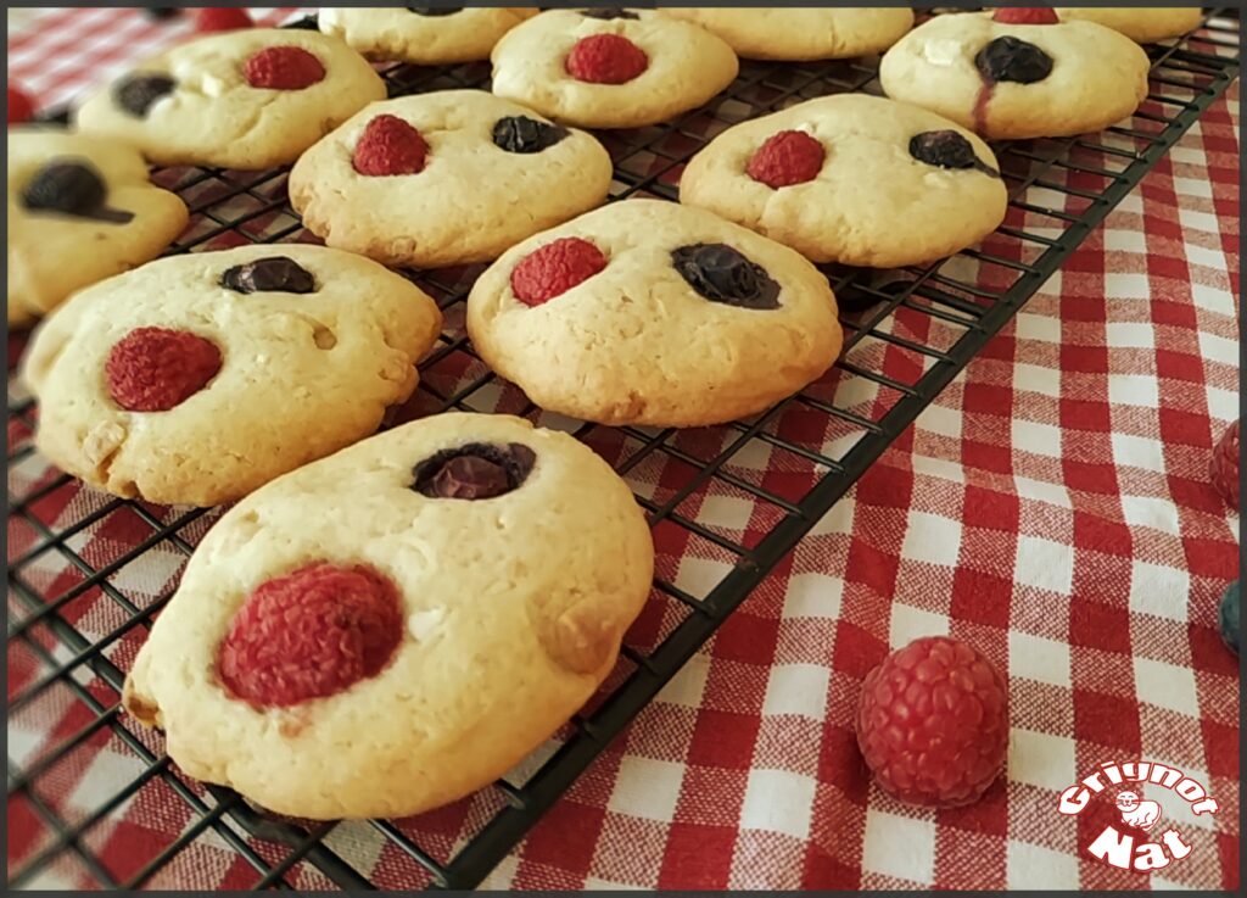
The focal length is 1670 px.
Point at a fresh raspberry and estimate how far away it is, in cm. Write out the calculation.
Position in the image: (311, 635)
Edges: (219, 675), (398, 596)
Size in pixels = sqrt((398 - 219)^2 + (675 - 596)^2) = 196 px
True size ≈ 2.1 cm
Depth = focal length * true size / size in pixels = 1670 * 2.1 / 196 = 17.9 cm
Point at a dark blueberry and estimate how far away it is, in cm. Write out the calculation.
Position in the image: (474, 472)
Edges: (412, 483), (535, 462)
Size in pixels = sqrt((535 - 412)^2 + (483 - 462)^2) = 125 px
True size ≈ 1.5 cm
Depth = focal length * true size / size in pixels = 1670 * 1.5 / 125 = 20.0 cm
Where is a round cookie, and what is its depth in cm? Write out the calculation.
Position in the image: (415, 612)
Edges: (146, 724), (636, 507)
Size in pixels = sqrt((636 - 146)^2 + (724 - 507)^2) = 536 px
True size ≈ 6.0 cm
Depth = focal length * true size / size in pixels = 1670 * 6.0 / 536 = 18.7 cm
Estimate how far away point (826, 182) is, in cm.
25.7
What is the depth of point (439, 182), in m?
0.257
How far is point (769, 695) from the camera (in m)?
0.198
